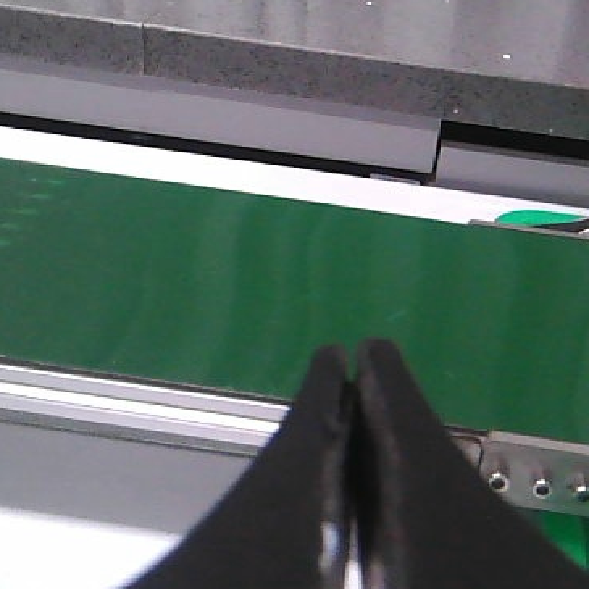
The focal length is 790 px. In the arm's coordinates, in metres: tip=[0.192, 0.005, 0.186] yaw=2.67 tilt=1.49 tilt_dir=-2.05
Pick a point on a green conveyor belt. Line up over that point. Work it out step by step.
Green conveyor belt: pixel (215, 279)
Spot straight below the gripper: below the image
Error right in the image ~ -0.058 m
Error up in the image ~ 0.198 m
Image right, in the arm's axes = (cos(yaw), sin(yaw)) = (cos(2.67), sin(2.67)) = (-0.891, 0.454)
Image up, in the arm's axes = (-sin(yaw), cos(yaw)) = (-0.454, -0.891)
Move = error right * image right + error up * image up = -0.058 * (-0.891, 0.454) + 0.198 * (-0.454, -0.891) = (-0.038, -0.203) m
Goal = tip + move = (0.192, 0.005) + (-0.038, -0.203) = (0.154, -0.198) m
Distance to move = sqrt((-0.038)**2 + (-0.203)**2) = 0.207 m
Lined up to begin with (within 0.02 m)? 0.207 >= 0.02, so no
